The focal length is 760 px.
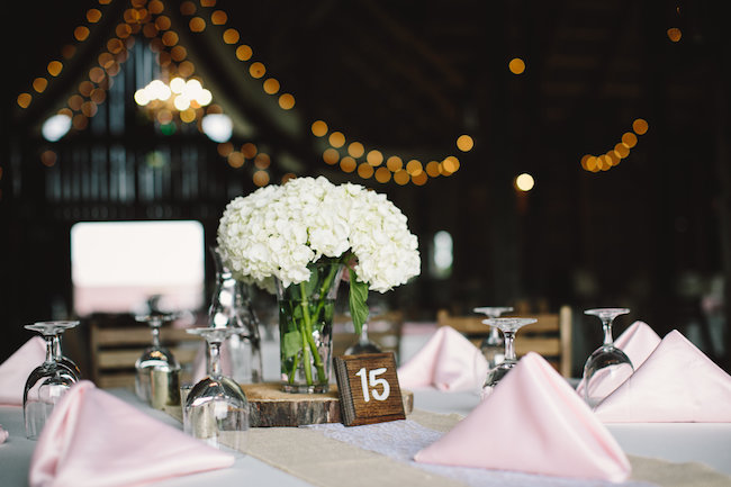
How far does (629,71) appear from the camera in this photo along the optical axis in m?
12.0

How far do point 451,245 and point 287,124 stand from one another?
28.9 feet

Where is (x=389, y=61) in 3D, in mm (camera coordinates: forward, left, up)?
(11875, -378, 2846)

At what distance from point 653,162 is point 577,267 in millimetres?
7033

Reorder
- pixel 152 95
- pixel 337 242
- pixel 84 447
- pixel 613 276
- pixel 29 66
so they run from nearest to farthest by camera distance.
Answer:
pixel 84 447, pixel 337 242, pixel 29 66, pixel 152 95, pixel 613 276

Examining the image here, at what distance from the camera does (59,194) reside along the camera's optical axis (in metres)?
13.5

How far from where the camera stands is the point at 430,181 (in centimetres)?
1600

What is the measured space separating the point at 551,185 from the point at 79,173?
9.02 m

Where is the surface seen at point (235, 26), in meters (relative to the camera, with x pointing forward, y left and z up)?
(6.26, 1.07, 1.79)

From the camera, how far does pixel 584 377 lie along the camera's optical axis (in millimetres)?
1730

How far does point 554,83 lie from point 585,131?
3.49 feet

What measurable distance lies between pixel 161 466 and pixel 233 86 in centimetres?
600

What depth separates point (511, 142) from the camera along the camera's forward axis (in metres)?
7.11

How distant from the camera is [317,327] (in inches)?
68.2

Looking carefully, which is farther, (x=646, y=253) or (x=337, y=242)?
(x=646, y=253)

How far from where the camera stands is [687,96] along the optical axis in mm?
13094

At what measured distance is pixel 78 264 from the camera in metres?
17.6

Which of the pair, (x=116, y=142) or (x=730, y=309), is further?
(x=116, y=142)

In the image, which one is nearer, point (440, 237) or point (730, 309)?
point (730, 309)

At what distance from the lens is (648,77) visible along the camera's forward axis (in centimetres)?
814

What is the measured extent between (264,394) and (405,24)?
946 centimetres

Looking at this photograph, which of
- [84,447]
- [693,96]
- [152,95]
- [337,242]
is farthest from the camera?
[693,96]

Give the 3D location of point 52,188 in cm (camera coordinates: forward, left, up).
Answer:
(1352, 557, 98)
